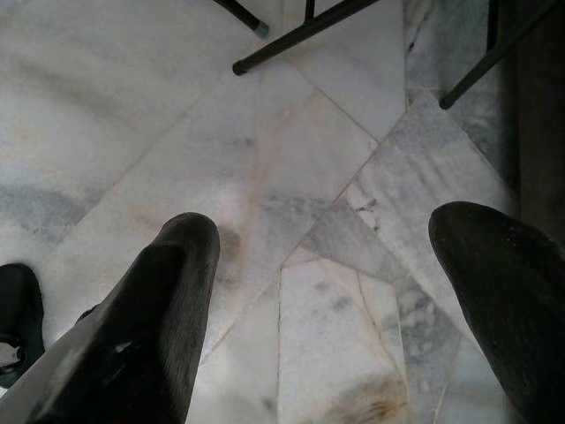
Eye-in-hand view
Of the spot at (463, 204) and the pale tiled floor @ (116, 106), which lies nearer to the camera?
The spot at (463, 204).
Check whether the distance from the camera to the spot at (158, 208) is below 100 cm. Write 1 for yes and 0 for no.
1
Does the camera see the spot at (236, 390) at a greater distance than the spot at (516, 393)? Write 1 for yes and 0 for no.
1
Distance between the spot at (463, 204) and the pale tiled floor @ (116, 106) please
Around 65.2 cm.
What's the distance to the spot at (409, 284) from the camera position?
70.8 cm or so.
